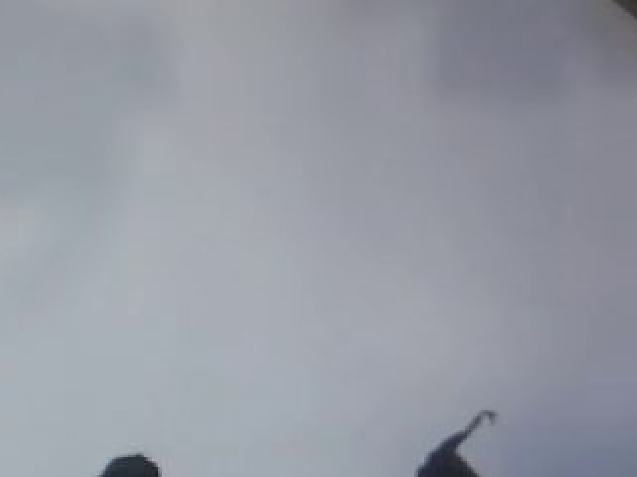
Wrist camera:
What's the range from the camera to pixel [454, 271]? 268 mm or so.
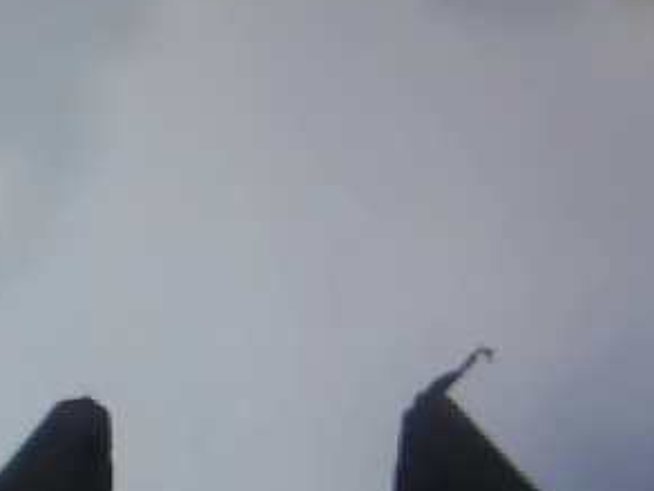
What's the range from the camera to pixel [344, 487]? 281 mm or so.
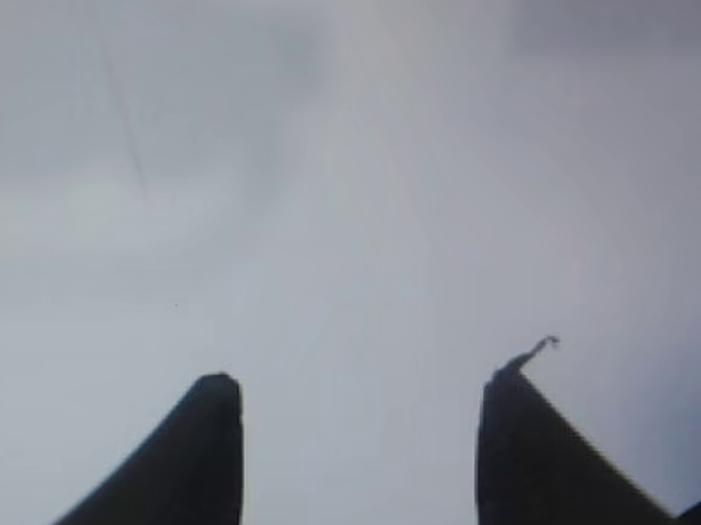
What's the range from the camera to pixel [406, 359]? 263 mm or so.
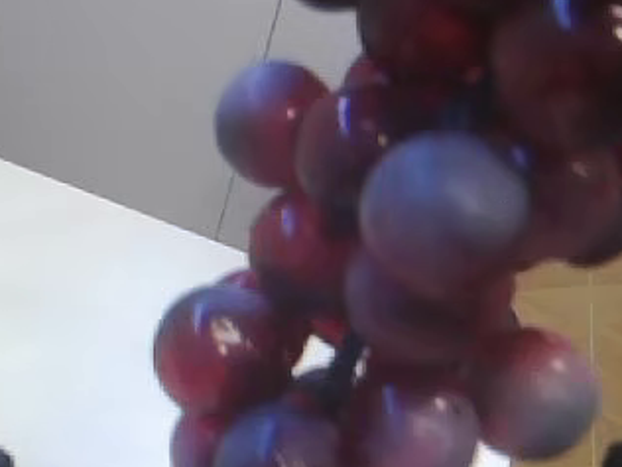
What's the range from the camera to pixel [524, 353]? 118 mm or so.
